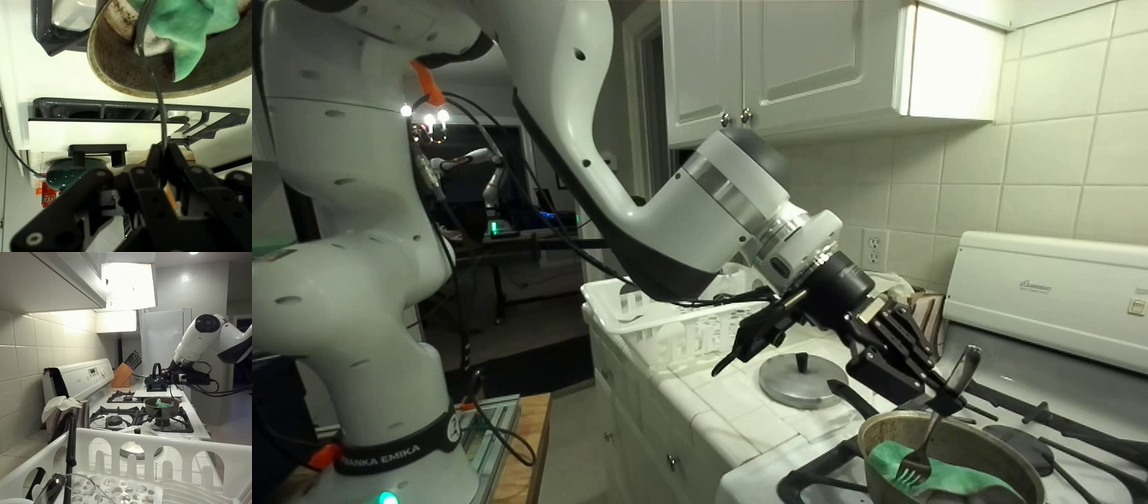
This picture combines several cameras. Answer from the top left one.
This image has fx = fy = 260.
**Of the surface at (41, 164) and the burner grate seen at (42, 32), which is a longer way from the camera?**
the surface at (41, 164)

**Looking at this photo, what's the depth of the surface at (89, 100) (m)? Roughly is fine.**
approx. 0.45 m

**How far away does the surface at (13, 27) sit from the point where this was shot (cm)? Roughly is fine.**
approx. 27 cm

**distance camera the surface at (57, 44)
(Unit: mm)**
approx. 277 mm

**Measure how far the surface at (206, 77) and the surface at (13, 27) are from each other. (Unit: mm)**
approx. 211 mm

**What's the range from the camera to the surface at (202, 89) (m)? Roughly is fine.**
approx. 0.27 m

